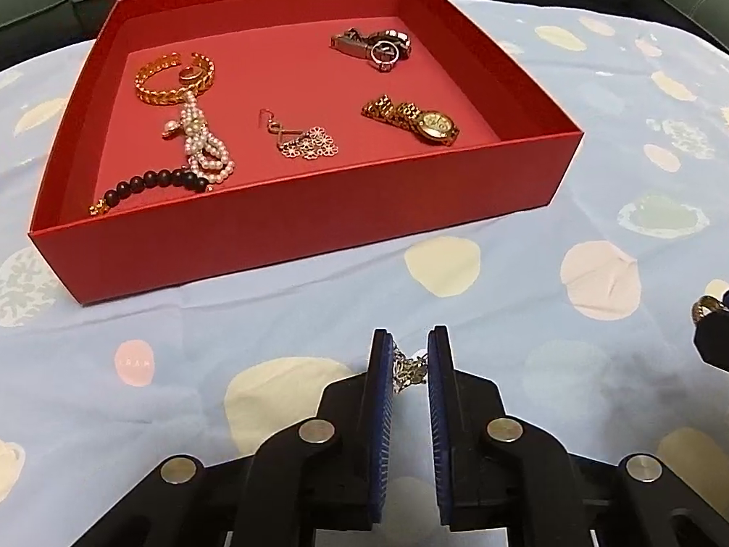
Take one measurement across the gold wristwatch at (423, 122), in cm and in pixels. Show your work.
Physical span ≈ 5.3 cm
Edge pixels: (372, 101), (456, 135)
Span in the image = √((456 − 372)² + (135 − 101)²) = 91 px
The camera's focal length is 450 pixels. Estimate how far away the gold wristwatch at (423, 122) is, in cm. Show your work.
Distance from the camera = focal length × physical span ÷ span in the image = 450 × 5.3 ÷ 91 = 26.2 cm
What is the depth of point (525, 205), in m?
0.221
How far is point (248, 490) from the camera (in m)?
0.062
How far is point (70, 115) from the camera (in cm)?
16.8
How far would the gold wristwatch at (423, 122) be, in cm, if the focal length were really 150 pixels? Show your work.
Distance from the camera = focal length × physical span ÷ span in the image = 150 × 5.3 ÷ 91 = 8.7 cm
